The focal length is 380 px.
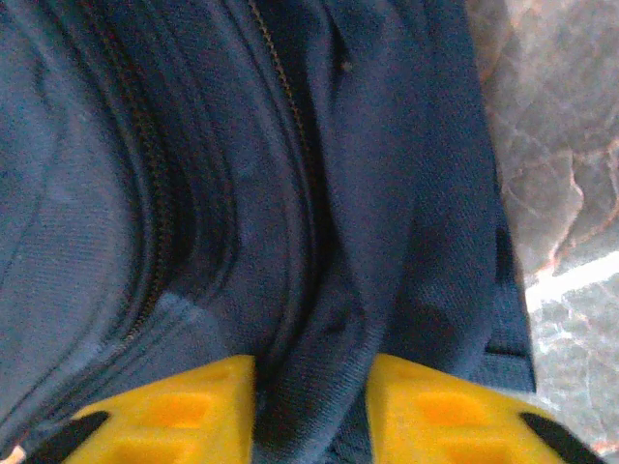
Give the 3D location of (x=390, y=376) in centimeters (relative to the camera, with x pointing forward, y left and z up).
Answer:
(7.7, -1.6, -3.0)

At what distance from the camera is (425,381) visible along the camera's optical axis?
0.247ft

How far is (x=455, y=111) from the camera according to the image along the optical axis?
0.106m

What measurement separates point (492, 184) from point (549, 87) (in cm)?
2.8

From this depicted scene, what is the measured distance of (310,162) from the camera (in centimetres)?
10.7

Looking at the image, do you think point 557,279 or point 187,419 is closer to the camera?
point 187,419

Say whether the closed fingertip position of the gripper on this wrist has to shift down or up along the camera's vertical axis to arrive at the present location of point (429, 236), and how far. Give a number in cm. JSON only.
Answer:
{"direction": "up", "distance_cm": 3.3}

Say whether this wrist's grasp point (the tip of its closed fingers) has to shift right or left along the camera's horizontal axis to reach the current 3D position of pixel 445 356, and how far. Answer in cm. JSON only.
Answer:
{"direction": "right", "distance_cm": 3.7}

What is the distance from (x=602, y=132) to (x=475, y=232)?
3.9 cm

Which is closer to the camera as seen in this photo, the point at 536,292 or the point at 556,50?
the point at 556,50

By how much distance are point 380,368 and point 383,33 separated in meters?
0.082

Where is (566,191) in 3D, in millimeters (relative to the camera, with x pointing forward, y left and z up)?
(104, -70, 10)

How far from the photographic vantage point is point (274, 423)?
8.7 centimetres

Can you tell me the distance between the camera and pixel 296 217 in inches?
4.13

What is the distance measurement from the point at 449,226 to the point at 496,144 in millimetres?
28

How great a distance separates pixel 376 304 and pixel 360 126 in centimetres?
4.6

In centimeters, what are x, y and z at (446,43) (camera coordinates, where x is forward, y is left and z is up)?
(10.2, -3.6, 5.0)

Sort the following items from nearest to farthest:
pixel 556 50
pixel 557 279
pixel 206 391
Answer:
pixel 206 391
pixel 556 50
pixel 557 279

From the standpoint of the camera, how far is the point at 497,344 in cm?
13.0

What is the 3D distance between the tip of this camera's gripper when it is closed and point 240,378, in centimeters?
2.4

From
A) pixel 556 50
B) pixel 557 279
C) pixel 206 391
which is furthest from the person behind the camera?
pixel 557 279

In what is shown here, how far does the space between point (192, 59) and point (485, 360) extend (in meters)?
0.136

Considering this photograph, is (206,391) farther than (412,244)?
No

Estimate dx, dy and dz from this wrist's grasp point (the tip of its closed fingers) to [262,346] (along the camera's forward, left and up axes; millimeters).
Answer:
(11, 14, 3)

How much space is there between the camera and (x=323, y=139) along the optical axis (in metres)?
0.105

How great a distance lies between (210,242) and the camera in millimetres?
115

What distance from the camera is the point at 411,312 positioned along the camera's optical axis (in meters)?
0.108
